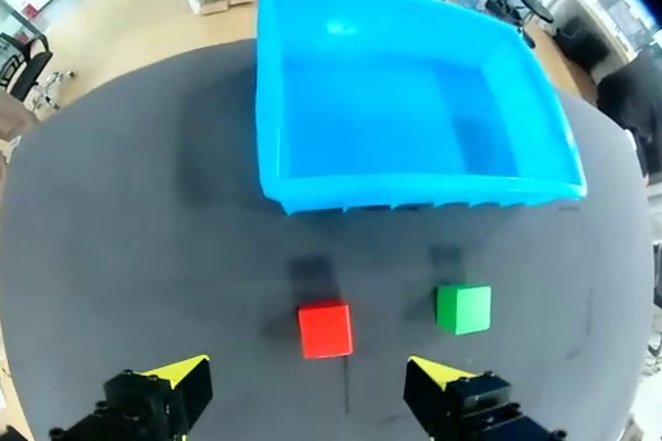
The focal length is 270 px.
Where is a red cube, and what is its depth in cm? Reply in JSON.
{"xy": [325, 328], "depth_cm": 15.2}
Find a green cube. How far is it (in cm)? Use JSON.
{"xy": [462, 307], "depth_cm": 15.0}
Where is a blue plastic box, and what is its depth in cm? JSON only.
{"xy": [409, 189], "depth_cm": 11.3}
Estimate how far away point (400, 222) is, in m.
0.181
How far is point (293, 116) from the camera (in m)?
0.180
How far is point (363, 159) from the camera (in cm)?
17.9
